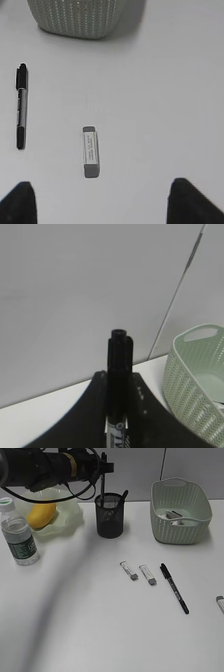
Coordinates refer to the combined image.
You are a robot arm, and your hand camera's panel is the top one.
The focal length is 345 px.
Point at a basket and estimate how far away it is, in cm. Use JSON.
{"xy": [82, 9], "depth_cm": 47.3}
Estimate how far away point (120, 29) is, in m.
0.540
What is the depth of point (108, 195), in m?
0.369
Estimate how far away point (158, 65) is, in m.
0.493
